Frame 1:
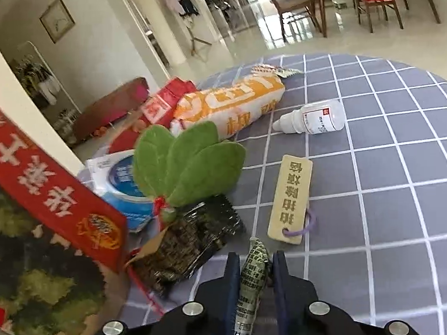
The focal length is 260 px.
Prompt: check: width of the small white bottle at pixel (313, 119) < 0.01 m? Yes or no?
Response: No

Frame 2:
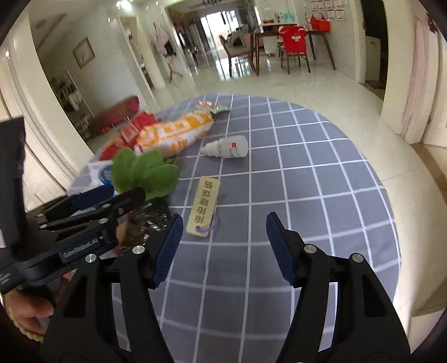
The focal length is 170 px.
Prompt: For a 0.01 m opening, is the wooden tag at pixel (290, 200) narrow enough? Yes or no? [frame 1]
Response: No

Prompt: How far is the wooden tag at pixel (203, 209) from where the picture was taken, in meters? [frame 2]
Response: The estimated depth of the wooden tag at pixel (203, 209) from the camera is 0.150 m.

